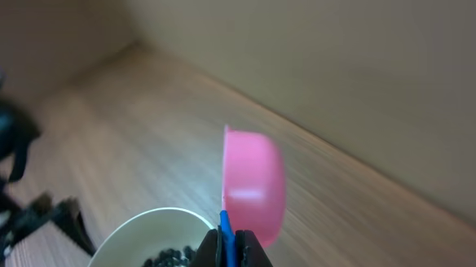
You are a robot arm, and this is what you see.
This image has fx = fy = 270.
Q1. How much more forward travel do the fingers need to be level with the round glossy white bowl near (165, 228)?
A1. 19.4 centimeters

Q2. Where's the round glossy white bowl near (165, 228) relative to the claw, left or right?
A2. left

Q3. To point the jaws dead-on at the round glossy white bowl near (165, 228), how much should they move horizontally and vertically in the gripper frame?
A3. left by 8.8 centimeters / down by 16.7 centimeters

